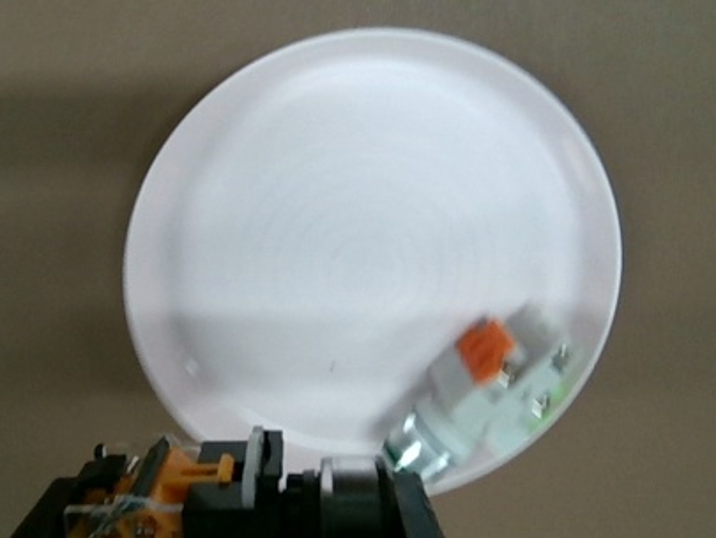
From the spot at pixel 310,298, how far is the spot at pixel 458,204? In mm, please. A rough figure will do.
Best guess: 68 millimeters.
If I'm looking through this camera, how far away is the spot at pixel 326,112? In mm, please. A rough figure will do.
252 millimeters or so.
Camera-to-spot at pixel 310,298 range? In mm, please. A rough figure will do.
Maybe 274 millimeters.
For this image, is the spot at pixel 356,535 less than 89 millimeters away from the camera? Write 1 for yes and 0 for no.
0
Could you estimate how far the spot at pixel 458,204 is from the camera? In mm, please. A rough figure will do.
Looks like 269 millimeters.
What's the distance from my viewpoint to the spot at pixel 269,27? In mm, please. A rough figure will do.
I'd say 244 millimeters.
